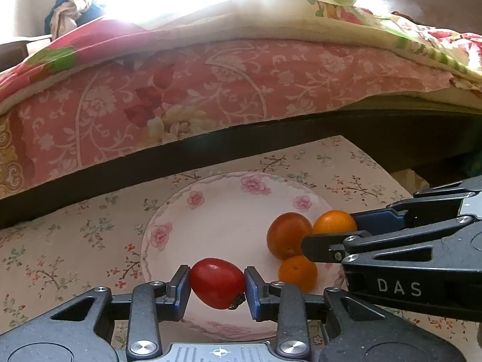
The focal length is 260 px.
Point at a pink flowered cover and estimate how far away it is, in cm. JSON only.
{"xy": [187, 102], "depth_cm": 28.7}
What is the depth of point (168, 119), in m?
0.29
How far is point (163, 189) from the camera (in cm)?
32.0
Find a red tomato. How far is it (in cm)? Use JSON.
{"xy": [217, 282], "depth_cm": 13.4}
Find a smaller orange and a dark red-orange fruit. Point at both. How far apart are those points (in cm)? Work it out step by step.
Smaller orange: pixel (298, 273), depth ≈ 18.9 cm
Dark red-orange fruit: pixel (288, 236), depth ≈ 20.3 cm
Offset in the image plane ≈ 2.8 cm
Depth offset = 20.3 - 18.9 = 1.4 cm
Total distance = √(offset in the image plane² + depth offset²) = √(2.8² + 1.4²) = 3.1 cm
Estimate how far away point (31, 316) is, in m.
0.19
